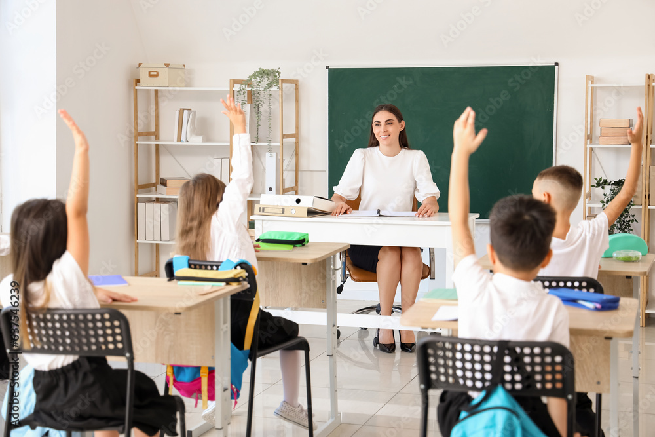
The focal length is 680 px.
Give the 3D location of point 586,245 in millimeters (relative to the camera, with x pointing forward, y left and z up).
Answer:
(2443, -930, -96)

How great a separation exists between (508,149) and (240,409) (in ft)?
9.93

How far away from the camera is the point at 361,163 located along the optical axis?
4406 millimetres

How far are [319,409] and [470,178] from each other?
106 inches

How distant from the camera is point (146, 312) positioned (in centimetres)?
251

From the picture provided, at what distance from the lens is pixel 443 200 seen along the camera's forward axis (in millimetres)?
5383

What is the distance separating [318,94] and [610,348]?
396 cm

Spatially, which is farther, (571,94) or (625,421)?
(571,94)

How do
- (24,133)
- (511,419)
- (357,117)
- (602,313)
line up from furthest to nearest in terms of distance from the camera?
(357,117)
(24,133)
(602,313)
(511,419)

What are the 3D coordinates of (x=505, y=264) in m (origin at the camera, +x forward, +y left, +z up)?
(1.62, -0.43, -0.11)

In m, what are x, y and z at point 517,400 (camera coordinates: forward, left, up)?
(1.67, -0.47, -0.45)

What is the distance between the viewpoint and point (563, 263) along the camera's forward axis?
96.2 inches

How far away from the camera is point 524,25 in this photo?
16.4 ft

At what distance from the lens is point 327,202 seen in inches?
163

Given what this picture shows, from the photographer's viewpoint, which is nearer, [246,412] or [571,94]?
[246,412]

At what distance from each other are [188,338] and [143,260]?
3640 millimetres

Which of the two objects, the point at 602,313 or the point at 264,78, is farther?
the point at 264,78

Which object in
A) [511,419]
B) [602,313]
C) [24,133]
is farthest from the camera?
[24,133]

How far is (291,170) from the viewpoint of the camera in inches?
225

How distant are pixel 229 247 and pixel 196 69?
3519mm

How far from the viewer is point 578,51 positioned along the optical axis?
16.3 feet

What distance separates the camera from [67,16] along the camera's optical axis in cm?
474

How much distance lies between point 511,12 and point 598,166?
130 centimetres
